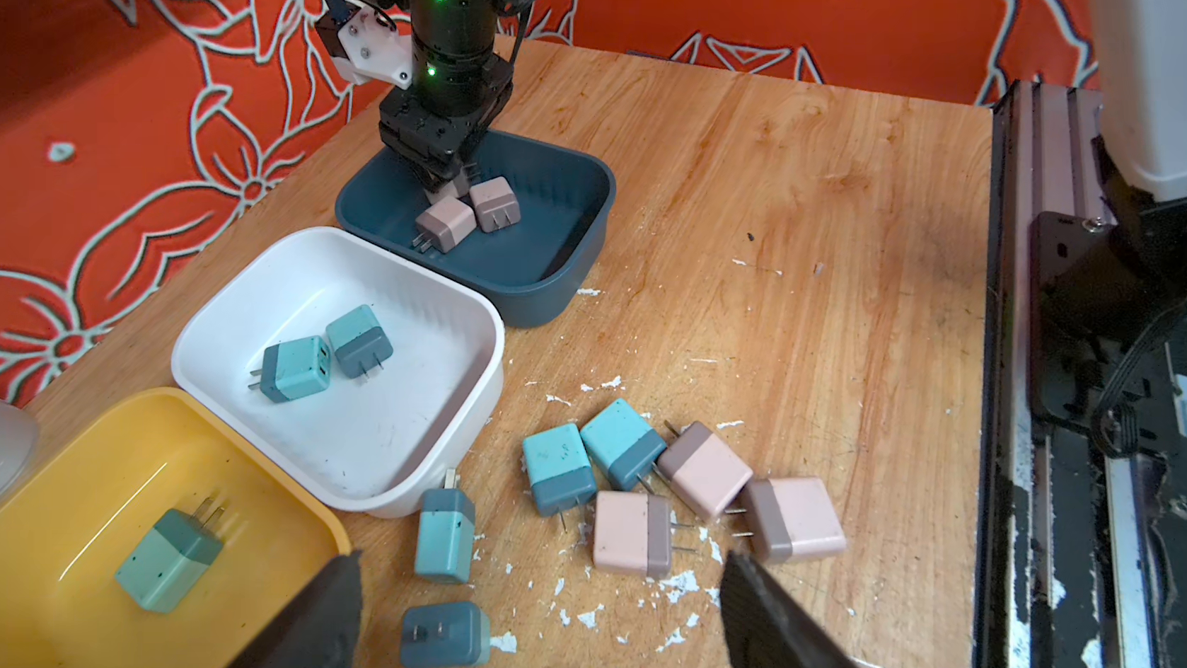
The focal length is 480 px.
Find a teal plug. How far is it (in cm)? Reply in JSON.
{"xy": [175, 552], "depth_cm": 30.9}
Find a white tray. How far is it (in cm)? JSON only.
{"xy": [368, 442], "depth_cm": 36.7}
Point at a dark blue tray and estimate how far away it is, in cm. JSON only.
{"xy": [524, 265], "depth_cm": 45.0}
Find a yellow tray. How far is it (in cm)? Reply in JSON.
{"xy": [57, 664], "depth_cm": 29.7}
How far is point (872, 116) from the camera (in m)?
0.515
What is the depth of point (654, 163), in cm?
51.5
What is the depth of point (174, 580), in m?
0.304
